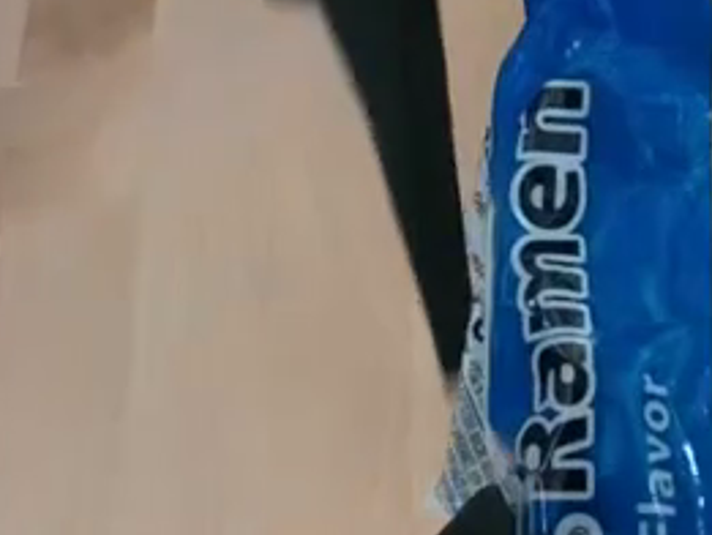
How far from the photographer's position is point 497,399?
87 mm

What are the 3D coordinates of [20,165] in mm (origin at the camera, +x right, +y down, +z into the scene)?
(-115, -35, 348)

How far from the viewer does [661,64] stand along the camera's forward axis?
0.089 m

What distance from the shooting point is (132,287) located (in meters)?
0.321

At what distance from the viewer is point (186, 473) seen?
292mm

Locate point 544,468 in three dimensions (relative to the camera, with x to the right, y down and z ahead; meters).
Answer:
(0.018, 0.019, 0.080)

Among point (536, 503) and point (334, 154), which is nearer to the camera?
point (536, 503)

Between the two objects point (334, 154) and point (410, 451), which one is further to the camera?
point (334, 154)

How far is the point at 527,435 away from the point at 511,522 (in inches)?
0.42

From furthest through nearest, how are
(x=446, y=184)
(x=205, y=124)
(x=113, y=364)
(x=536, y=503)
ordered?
(x=205, y=124) > (x=113, y=364) > (x=446, y=184) > (x=536, y=503)

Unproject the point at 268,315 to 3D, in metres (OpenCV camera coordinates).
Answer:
(-0.028, 0.017, 0.309)

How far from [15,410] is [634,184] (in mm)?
267

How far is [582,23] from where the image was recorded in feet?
0.305

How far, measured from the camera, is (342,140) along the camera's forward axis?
0.331 m

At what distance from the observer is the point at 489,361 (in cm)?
9.0

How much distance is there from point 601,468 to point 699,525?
1.0cm

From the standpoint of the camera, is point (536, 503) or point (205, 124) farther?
point (205, 124)

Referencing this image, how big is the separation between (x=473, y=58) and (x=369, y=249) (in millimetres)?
85

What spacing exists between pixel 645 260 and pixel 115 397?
0.250 m

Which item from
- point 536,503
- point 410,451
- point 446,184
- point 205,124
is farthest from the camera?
point 205,124

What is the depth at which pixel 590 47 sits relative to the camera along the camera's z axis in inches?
3.61

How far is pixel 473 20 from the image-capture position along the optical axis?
1.124 ft

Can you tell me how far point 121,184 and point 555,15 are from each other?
0.863 ft
